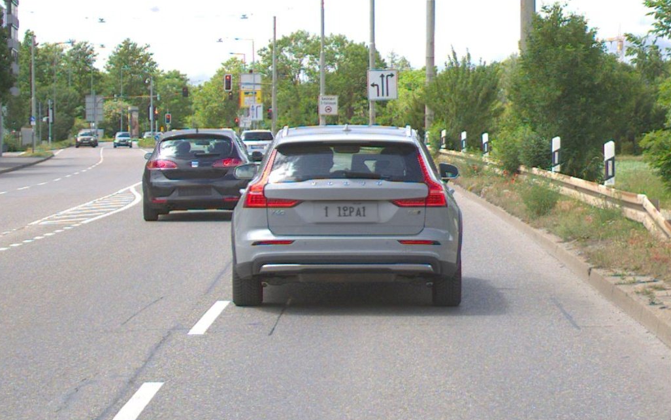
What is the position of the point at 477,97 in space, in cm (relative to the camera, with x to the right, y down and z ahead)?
(429, -339, 6743)

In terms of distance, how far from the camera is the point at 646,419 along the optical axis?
38.6ft

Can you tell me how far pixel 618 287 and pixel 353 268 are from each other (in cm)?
402

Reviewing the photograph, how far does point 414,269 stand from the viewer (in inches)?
660

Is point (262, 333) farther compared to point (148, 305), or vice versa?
point (148, 305)

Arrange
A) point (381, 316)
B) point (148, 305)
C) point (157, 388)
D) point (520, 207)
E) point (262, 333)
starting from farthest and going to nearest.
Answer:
point (520, 207) → point (148, 305) → point (381, 316) → point (262, 333) → point (157, 388)

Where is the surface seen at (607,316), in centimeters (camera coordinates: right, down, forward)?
(216, 84, 1776)

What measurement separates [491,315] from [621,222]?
332 inches

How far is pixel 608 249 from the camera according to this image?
23.6m

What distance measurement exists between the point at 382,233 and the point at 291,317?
128 centimetres

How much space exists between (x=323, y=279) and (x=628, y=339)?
2352 millimetres

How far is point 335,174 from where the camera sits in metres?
17.7

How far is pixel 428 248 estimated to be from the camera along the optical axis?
54.7 ft

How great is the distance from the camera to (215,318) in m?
17.6

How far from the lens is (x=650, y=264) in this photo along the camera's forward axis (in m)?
20.4

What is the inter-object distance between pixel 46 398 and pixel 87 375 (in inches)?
44.5

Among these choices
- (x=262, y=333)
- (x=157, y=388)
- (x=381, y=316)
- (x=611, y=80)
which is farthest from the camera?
(x=611, y=80)

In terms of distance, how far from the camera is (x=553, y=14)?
38.9m

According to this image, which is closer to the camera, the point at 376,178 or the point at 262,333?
the point at 262,333

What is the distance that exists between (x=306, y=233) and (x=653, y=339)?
2.73 meters

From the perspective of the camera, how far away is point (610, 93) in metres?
38.9

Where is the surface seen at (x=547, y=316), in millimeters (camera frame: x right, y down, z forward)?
(1686, 844, 17793)

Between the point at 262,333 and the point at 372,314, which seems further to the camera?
the point at 372,314
